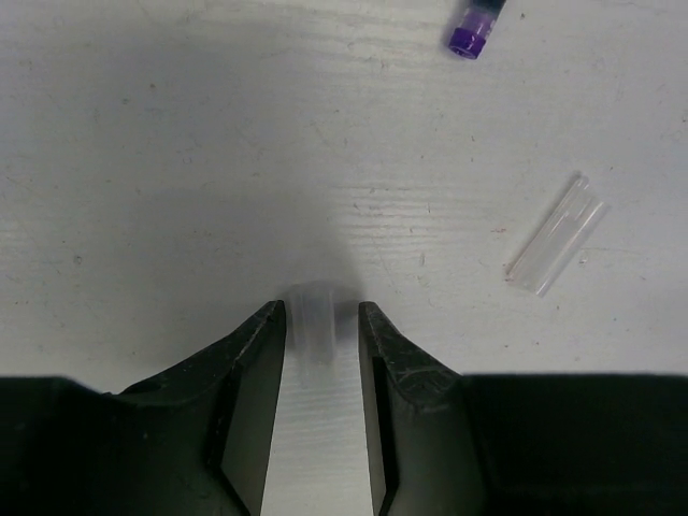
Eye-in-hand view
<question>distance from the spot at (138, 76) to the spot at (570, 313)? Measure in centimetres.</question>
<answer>Around 18 cm</answer>
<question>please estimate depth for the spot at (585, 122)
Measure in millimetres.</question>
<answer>Around 141 mm</answer>
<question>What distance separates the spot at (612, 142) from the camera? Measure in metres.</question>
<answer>Around 0.15 m</answer>
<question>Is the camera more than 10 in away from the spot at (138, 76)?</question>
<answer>No</answer>
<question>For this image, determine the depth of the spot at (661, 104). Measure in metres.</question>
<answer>Around 0.14 m</answer>
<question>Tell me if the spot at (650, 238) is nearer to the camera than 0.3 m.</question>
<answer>Yes</answer>
